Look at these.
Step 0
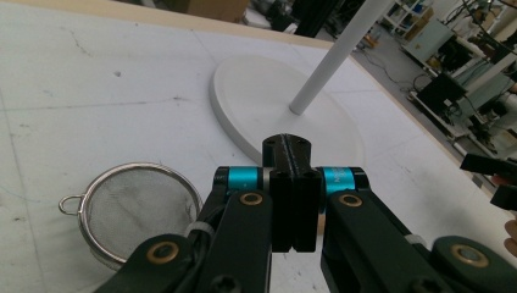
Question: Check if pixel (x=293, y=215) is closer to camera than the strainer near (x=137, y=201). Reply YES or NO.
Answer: YES.

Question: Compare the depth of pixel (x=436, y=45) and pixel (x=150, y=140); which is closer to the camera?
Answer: Pixel (x=150, y=140).

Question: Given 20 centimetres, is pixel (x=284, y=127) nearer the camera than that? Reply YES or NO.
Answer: NO.

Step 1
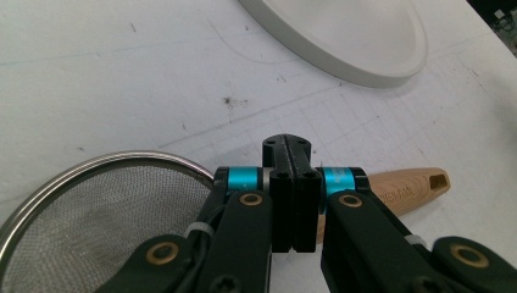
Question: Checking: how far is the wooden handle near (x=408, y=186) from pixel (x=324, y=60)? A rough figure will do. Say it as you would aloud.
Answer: Nine centimetres.

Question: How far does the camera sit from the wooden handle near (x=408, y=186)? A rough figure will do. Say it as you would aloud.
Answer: Fourteen centimetres.

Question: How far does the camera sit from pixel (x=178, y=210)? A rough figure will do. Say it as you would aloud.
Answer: Ten centimetres.

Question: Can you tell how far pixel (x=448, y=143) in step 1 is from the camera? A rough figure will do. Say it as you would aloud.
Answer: Twenty-one centimetres.

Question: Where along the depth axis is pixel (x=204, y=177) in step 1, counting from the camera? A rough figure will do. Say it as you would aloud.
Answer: Eleven centimetres.

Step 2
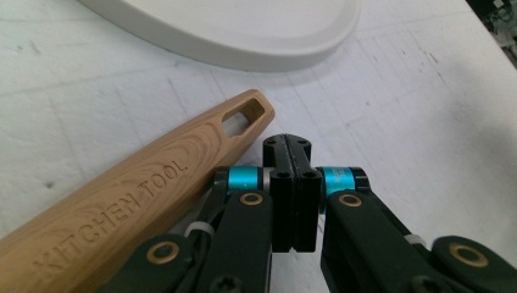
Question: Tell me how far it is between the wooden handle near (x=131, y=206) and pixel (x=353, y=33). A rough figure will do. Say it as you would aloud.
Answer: Eighteen centimetres.

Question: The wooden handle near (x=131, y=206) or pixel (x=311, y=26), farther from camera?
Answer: Pixel (x=311, y=26).

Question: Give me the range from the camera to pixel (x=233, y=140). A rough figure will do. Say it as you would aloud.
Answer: Nine centimetres.

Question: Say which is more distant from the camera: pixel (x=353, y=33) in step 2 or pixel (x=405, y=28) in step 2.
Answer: Pixel (x=405, y=28) in step 2.

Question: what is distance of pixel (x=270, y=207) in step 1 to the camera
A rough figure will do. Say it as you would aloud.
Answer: Seven centimetres.

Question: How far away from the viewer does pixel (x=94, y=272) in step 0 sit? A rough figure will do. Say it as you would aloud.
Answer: Fourteen centimetres.

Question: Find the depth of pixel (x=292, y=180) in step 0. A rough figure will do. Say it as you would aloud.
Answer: Seven centimetres.

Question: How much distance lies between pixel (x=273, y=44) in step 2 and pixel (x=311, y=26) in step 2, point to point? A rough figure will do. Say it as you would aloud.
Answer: Three centimetres.

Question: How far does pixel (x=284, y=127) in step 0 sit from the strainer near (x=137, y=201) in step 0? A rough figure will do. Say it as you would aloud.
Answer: Seventeen centimetres.

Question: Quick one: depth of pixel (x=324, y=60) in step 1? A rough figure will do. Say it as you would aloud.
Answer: Seventeen centimetres.

